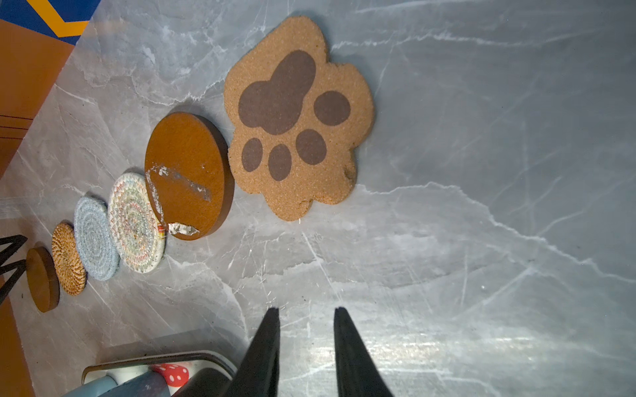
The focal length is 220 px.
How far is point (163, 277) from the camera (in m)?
0.25
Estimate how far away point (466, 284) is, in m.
0.12
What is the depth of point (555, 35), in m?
0.10
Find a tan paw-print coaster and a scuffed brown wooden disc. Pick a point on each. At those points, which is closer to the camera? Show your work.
Tan paw-print coaster: pixel (299, 101), depth ≈ 15.0 cm
Scuffed brown wooden disc: pixel (188, 175), depth ≈ 19.8 cm
Compare the depths: 15.0 < 19.8
Answer: tan paw-print coaster
